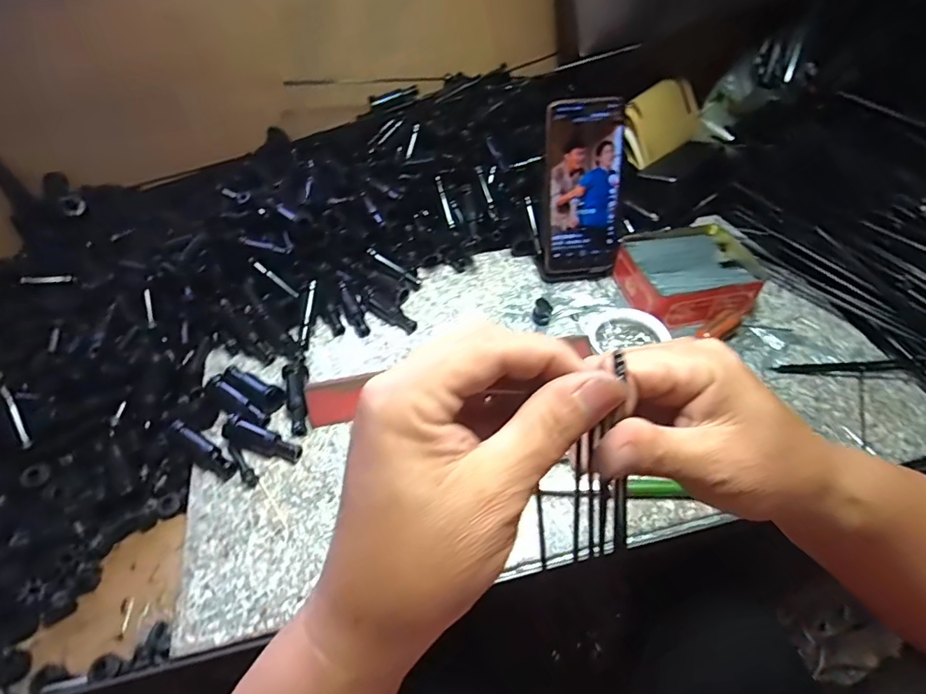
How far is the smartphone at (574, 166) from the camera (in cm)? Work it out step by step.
Opposite edges: (583, 97), (574, 280)
Real size parallel to the image plane ≈ 18.7 cm
Size in pixels = √((583 − 574)² + (280 − 97)²) = 183 px
Focal length ≈ 500 px
Depth = focal length × real size ÷ size in pixels = 500 × 18.7 ÷ 183 = 51.1 cm
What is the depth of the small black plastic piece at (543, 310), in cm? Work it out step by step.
Opposite edges: (542, 297), (542, 326)
Real size parallel to the image plane ≈ 3.0 cm
Size in pixels = 326 − 297 = 29 px
Depth = focal length × real size ÷ size in pixels = 500 × 3.0 ÷ 29 = 51.7 cm
